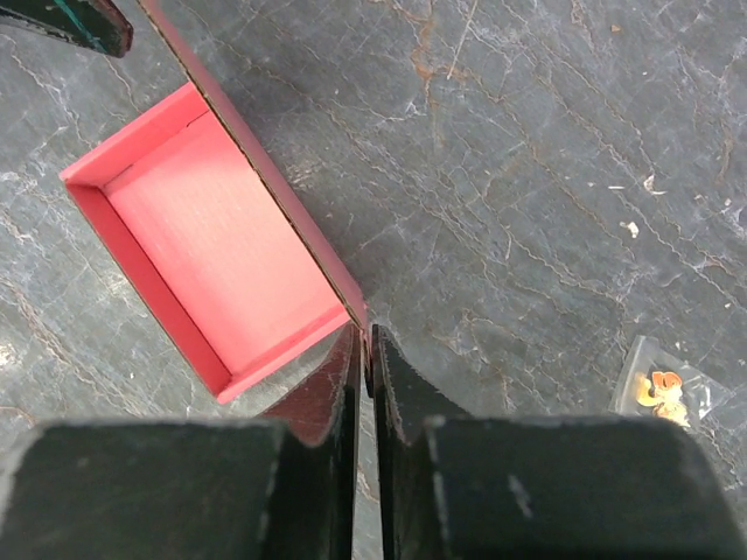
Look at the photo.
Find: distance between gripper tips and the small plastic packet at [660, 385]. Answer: About 166 millimeters from the small plastic packet at [660, 385].
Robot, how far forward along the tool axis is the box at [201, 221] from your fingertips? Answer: 89 millimeters in the pointing direction.
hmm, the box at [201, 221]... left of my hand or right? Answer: My answer: left.
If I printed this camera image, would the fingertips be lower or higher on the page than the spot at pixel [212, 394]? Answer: The fingertips are higher in the camera image.
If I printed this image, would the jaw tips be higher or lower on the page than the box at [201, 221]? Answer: In the image, the jaw tips appear lower than the box at [201, 221].
